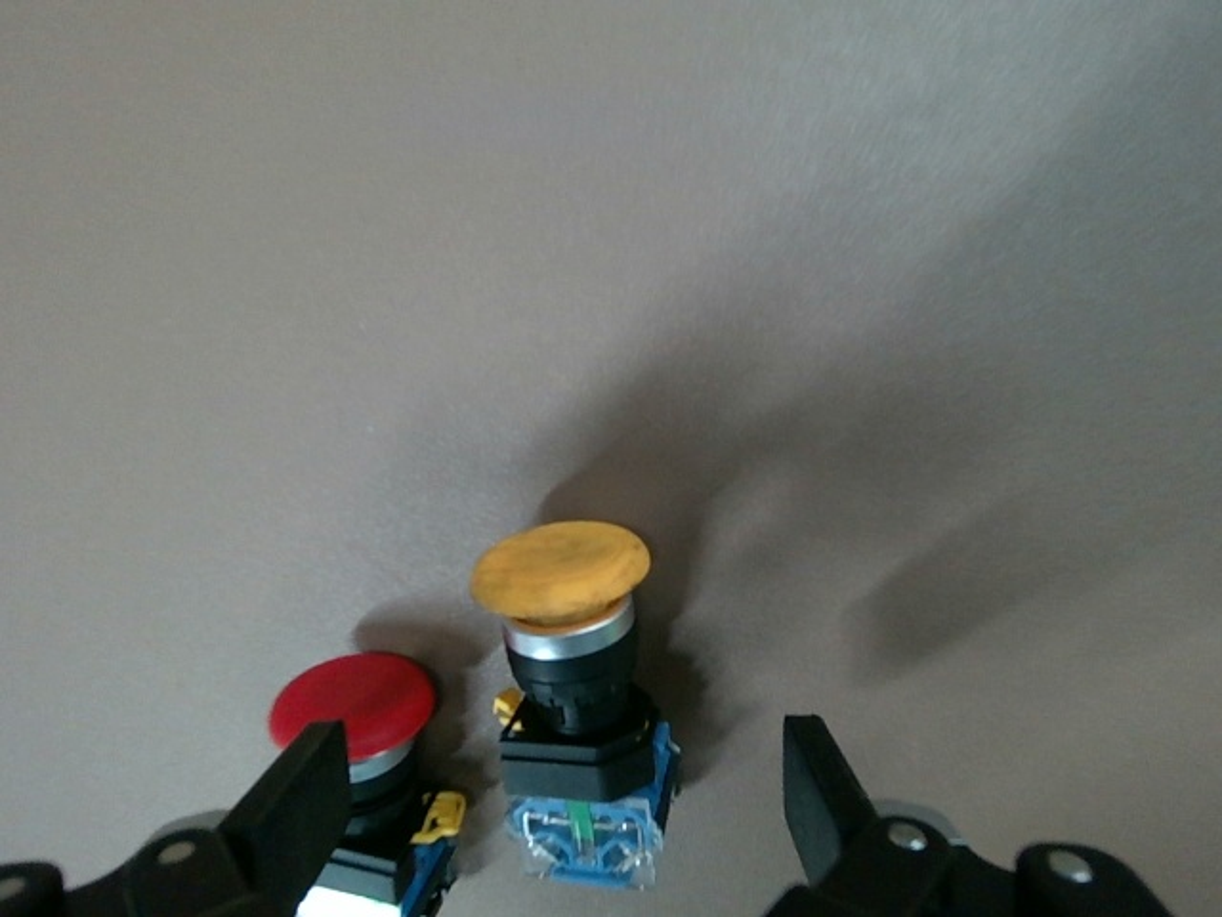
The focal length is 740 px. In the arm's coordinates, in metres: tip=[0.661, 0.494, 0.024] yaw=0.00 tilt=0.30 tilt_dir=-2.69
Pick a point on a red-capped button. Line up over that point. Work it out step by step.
Red-capped button: pixel (384, 698)
Going straight down, the gripper lands at: (571, 721)
Error right in the picture ≈ -0.053 m
Error up in the picture ≈ -0.006 m (as if seen from straight overhead; perspective puts the point's pixel above the landing spot)
Picture right, in the arm's axes = (cos(yaw), sin(yaw)) = (cos(0.00), sin(0.00)) = (1.000, 0.000)
Picture up, in the arm's axes = (-sin(yaw), cos(yaw)) = (0.000, 1.000)
Move = error right × picture right + error up × picture up = -0.053 × (1.000, 0.000) + (-0.006) × (0.000, 1.000) = (-0.053, -0.006) m
Goal = tip + move = (0.661, 0.494) + (-0.053, -0.006) = (0.608, 0.488) m
Length of the move = √((-0.053)² + (-0.006)²) = 0.053 m
Lined up before the move (within 0.02 m)? 0.053 ≥ 0.02, so no
